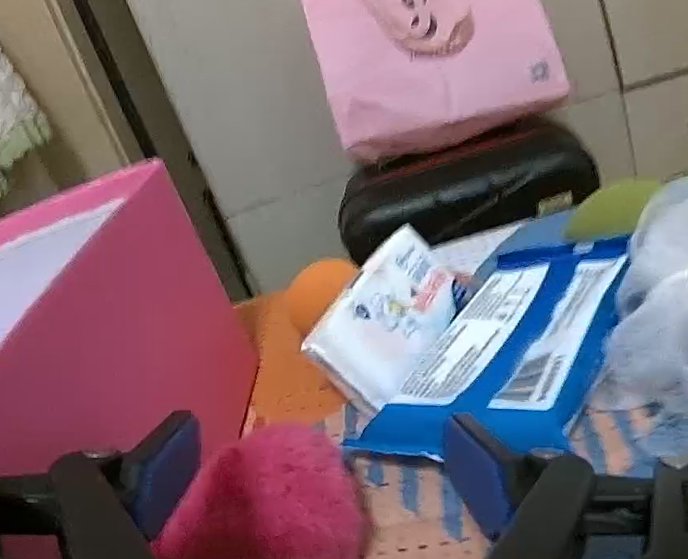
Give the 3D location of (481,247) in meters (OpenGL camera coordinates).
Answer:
(0.074, 0.017, -0.320)

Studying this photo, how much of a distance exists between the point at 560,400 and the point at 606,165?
36.79 inches

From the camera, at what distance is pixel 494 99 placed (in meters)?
0.760

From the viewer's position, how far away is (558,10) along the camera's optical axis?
85.7 centimetres

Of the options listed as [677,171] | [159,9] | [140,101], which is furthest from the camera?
[140,101]

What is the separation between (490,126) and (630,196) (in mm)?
578

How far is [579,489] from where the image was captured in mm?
87

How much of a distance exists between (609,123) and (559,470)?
997mm

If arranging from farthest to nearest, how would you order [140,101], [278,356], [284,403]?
1. [140,101]
2. [278,356]
3. [284,403]

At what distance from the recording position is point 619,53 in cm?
89.0

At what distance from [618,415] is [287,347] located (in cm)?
16.7

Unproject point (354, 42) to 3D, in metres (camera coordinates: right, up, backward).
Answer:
(0.017, 0.324, -0.784)

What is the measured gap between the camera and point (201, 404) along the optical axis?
231 millimetres

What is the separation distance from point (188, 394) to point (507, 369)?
118 millimetres

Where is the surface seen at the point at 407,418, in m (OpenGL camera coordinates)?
(0.022, -0.048, -0.204)

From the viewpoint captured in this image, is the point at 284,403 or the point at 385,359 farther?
the point at 284,403

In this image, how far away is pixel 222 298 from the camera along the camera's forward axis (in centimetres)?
27.8

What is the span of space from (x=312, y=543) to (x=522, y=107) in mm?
722

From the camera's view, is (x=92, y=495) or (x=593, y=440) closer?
(x=92, y=495)

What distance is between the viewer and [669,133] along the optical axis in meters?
0.957

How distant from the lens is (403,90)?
0.777 metres

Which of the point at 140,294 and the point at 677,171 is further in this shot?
the point at 677,171

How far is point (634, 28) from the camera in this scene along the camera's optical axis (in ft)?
2.851
